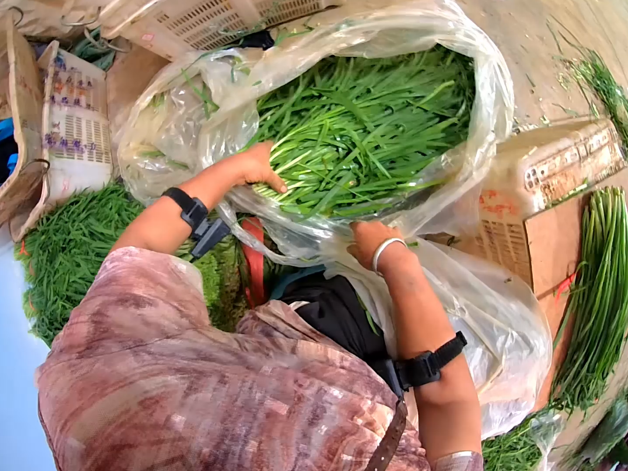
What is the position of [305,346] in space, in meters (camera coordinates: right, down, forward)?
(-0.007, 0.100, 0.229)

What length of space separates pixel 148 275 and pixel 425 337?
29.4 centimetres

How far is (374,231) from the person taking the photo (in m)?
0.383

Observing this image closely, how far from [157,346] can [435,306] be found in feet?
0.968

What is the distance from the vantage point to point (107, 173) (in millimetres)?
736

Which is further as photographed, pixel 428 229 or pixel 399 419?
pixel 428 229

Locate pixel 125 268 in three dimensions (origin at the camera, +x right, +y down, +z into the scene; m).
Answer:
(-0.167, 0.029, 0.193)

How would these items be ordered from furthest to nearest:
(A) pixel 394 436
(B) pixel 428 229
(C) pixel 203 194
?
(B) pixel 428 229
(C) pixel 203 194
(A) pixel 394 436

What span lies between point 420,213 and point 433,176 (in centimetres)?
9.3

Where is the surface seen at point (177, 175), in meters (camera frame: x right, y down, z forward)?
(-0.424, -0.188, 0.745)

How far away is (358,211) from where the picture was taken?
51.8cm

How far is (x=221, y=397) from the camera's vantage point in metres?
0.128

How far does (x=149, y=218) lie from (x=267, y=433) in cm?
27.0

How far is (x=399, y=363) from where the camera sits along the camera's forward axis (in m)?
0.292

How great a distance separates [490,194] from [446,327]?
273 millimetres

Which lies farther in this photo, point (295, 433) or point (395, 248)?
point (395, 248)

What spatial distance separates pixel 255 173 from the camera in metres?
0.406

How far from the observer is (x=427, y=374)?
0.248 m

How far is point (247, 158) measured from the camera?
40.4 centimetres

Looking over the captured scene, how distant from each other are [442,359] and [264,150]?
0.401 metres

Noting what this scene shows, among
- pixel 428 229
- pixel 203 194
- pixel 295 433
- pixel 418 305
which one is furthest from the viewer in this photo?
pixel 428 229

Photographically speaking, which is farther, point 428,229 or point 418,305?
point 428,229

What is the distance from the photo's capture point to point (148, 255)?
233mm
